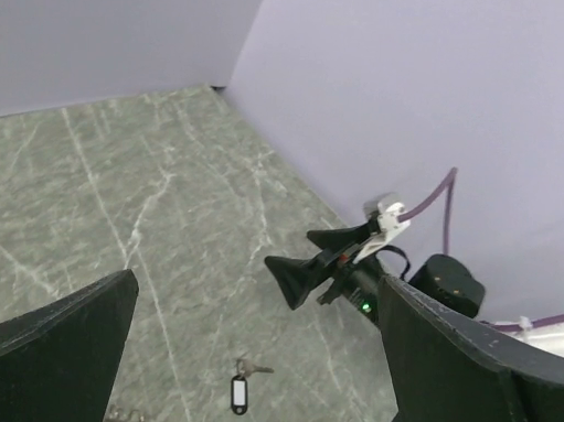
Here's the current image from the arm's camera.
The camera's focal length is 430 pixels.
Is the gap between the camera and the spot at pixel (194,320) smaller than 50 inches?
yes
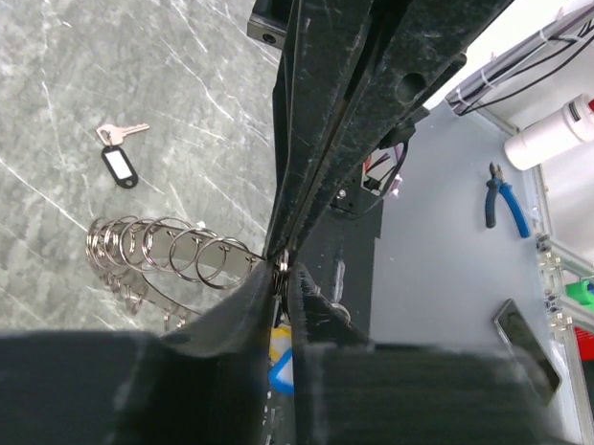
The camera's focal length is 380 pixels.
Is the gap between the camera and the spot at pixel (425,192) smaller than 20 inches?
no
